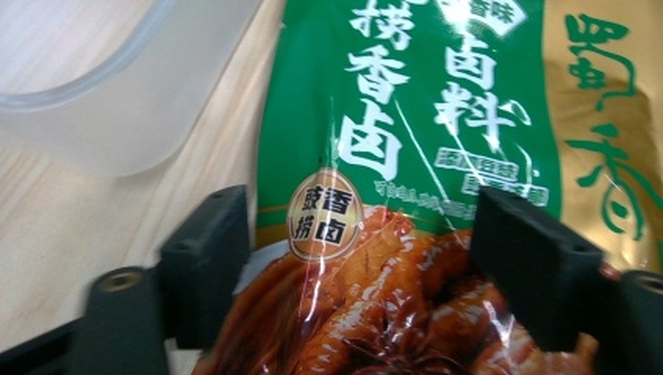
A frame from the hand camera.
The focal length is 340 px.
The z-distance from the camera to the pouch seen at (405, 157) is 0.108m.
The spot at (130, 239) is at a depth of 0.106m.
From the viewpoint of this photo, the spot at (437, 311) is 0.095m away.
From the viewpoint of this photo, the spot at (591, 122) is 0.122m away.
